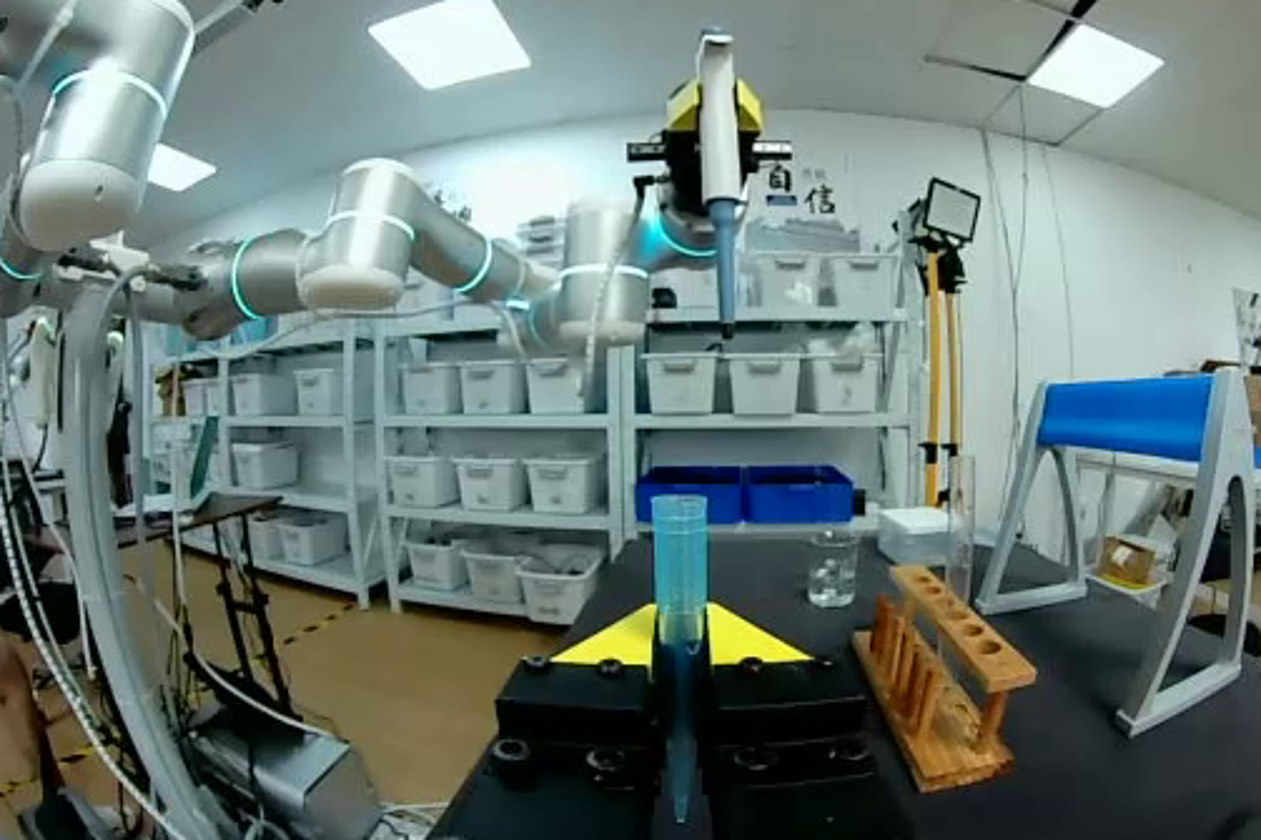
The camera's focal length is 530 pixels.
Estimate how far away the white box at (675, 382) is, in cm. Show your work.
Real size ≈ 26.0 cm
Endpoints: (648, 382), (715, 382)
Apparent size = 715 - 648 = 67 px
Distance = focal length × real size / apparent size = 530 × 26.0 / 67 = 205.7 cm
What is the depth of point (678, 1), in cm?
168.3
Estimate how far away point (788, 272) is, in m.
2.043
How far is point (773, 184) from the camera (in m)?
2.549
